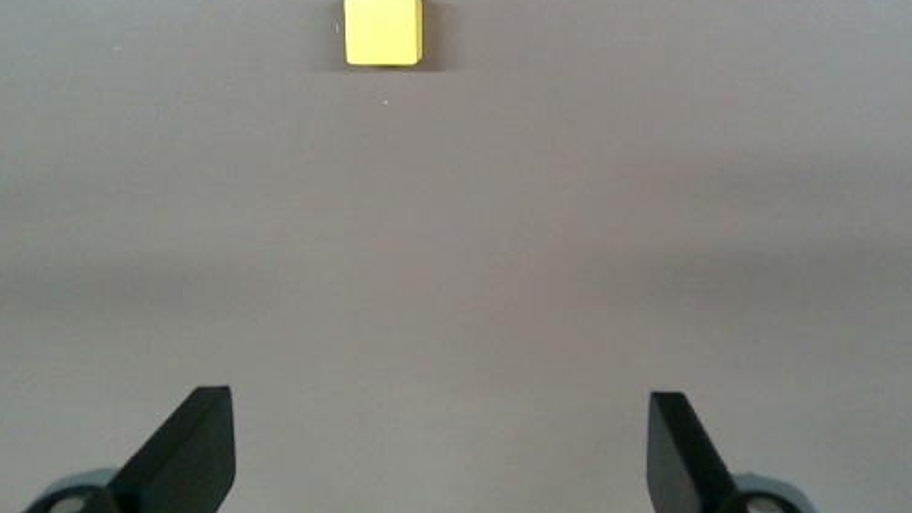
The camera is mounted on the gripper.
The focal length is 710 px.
1. Sideways move to line up with the yellow block at (382, 22), please. Give it in millimeters. Roughly is fine. Tell me briefly.
Around 64 mm left.
2. What is the remaining forward travel for the fingers to reach the yellow block at (382, 22) in millimeters? Roughly is fine. Tell me briefly.
Approx. 350 mm.
